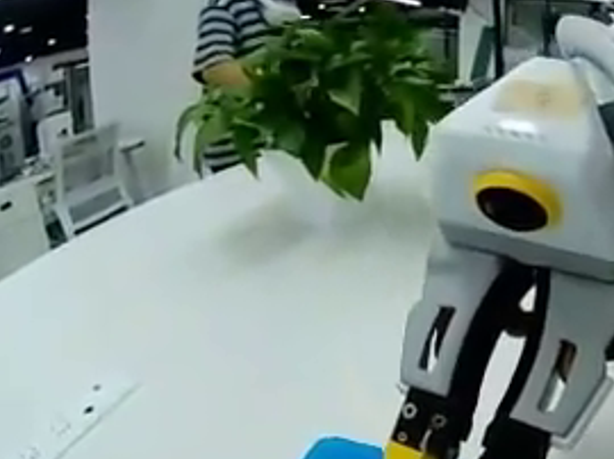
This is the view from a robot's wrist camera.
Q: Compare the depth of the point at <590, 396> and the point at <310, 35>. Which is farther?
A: the point at <310, 35>
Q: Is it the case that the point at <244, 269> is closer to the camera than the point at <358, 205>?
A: yes
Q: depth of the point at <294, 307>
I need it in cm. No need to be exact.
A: 51 cm
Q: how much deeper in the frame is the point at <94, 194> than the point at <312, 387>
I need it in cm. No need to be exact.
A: 222 cm
